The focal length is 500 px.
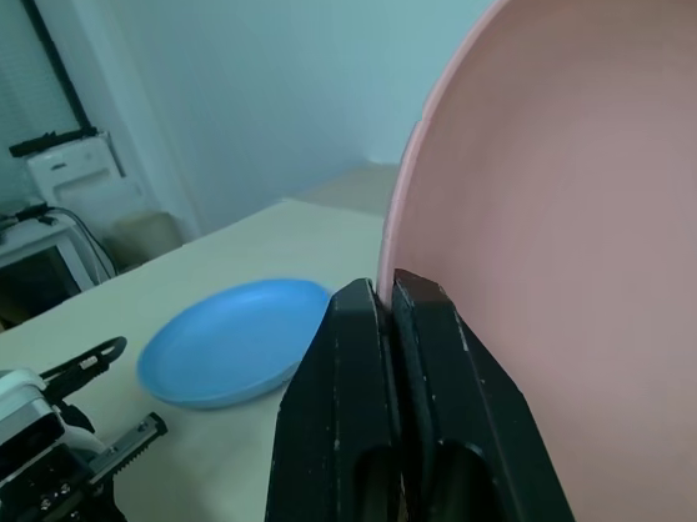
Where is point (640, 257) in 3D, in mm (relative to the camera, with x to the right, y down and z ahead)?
(77, -1, 131)

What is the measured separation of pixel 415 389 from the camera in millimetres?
67

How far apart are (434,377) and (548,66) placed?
3.27 inches

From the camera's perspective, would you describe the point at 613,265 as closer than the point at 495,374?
No

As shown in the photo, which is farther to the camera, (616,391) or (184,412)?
(184,412)

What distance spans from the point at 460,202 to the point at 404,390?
5.2cm

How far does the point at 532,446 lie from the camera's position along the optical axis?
2.40 inches

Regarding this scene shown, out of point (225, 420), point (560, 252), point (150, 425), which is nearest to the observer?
point (560, 252)

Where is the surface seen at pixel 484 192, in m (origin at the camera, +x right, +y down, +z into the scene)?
(0.031, -0.016, 0.113)

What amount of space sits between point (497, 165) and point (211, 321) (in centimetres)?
47.5

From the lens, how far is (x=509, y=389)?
0.07 metres

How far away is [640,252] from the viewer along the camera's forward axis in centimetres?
13.1

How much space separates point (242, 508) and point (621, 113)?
313mm

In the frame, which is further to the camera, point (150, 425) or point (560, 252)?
point (150, 425)

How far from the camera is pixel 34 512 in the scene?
0.21m

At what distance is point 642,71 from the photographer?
0.417 feet

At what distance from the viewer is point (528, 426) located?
0.206 ft

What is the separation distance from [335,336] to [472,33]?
5.7 centimetres

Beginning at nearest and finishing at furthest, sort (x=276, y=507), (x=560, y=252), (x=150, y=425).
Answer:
(x=276, y=507) → (x=560, y=252) → (x=150, y=425)

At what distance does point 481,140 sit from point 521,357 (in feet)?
0.17

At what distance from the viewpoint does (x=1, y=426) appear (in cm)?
21.0

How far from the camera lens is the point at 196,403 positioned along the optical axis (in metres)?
0.41

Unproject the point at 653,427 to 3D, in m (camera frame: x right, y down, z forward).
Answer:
(0.084, 0.046, 0.136)
